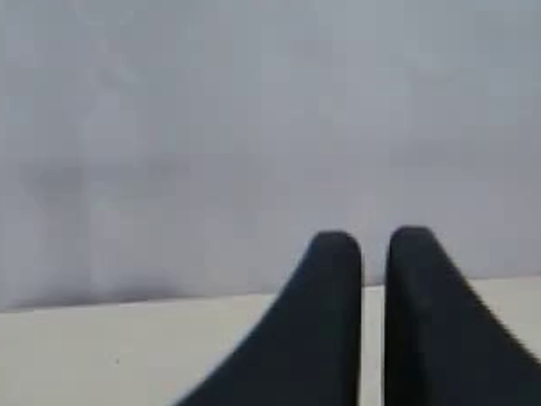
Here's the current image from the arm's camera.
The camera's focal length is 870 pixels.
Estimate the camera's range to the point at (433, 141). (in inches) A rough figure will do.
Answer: 28in.
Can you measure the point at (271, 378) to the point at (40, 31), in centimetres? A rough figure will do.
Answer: 63cm.
